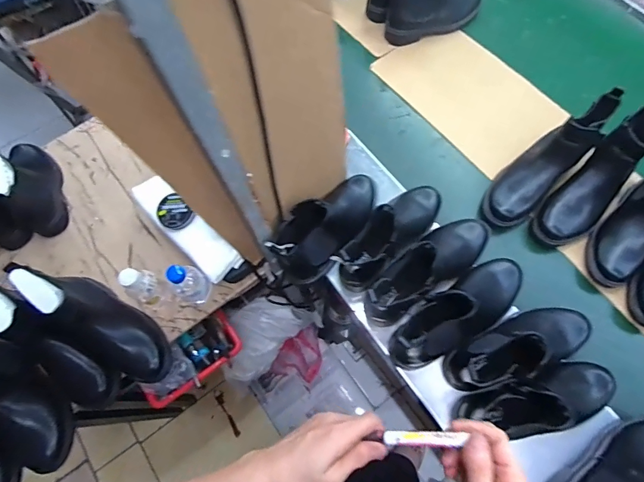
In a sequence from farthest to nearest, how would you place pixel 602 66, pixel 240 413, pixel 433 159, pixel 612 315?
pixel 240 413
pixel 602 66
pixel 433 159
pixel 612 315

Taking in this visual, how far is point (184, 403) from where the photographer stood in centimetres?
145.1

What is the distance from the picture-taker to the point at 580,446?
0.622 m

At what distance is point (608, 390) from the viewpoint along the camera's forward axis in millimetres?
580

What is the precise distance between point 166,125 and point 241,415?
1254 millimetres

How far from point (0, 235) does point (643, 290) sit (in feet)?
4.136

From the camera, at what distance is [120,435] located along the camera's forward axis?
1.422 meters

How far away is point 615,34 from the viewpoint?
931 millimetres

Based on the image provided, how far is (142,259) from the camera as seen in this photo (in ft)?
2.774

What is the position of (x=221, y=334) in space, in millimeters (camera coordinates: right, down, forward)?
(-214, 199, 836)

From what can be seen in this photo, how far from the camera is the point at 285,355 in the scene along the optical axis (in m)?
1.351

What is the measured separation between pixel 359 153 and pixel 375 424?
0.570m

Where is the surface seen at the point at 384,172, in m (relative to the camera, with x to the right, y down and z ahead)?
(0.129, -0.143, 0.807)

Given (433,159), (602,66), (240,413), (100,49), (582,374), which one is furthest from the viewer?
(240,413)

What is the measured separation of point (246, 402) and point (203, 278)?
847 millimetres

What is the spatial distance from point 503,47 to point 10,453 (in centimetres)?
139.0

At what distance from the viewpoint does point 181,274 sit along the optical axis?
67.4 centimetres

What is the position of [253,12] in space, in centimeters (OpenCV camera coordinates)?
(-5.8, -19.2, 33.1)

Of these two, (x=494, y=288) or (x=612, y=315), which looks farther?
(x=612, y=315)

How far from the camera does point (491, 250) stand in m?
0.765

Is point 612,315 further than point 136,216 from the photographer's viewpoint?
No

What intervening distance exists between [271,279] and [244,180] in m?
0.376
